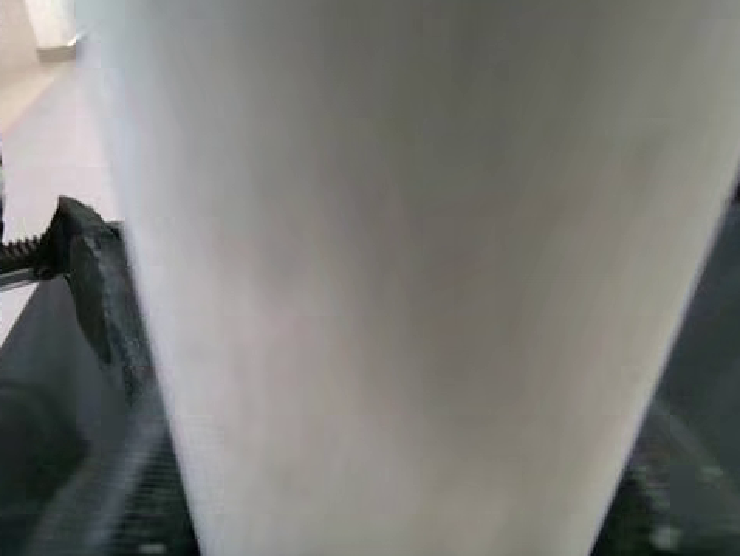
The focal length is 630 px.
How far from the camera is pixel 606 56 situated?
44 mm

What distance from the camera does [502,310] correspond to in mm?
54

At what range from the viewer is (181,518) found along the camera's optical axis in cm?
5.7

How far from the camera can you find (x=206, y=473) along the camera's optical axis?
57 millimetres

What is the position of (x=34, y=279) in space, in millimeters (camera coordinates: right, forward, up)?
(-107, 193, 0)

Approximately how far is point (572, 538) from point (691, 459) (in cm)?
1.5

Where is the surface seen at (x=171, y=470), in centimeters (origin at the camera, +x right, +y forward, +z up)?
(-1.9, 5.9, -1.9)

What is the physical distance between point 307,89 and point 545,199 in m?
0.020

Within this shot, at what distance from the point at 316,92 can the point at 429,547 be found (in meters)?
0.040

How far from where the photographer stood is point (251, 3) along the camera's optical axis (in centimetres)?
4.2

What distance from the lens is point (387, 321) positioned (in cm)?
5.4

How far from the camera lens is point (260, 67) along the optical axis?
0.144ft

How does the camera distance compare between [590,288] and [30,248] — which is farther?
[30,248]

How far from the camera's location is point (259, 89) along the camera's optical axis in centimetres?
4.5

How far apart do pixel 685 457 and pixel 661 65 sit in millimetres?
40

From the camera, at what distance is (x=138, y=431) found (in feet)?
0.204

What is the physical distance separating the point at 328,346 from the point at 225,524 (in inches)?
0.78

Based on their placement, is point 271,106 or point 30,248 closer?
point 271,106

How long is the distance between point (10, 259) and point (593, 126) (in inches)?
7.39

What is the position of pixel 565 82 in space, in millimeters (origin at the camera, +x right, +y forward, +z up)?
(13, 45, 13)

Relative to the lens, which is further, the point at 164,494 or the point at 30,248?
the point at 30,248
